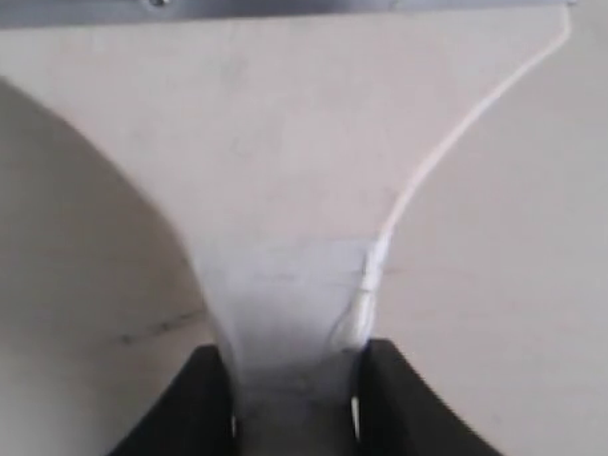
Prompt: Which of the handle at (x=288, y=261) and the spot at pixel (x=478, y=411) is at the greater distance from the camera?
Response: spot at pixel (x=478, y=411)

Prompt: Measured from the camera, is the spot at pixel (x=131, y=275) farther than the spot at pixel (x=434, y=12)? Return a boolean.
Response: True

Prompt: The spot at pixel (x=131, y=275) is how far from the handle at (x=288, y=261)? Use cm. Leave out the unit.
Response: 5.1

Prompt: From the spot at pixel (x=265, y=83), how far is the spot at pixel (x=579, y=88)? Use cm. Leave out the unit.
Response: 7.4

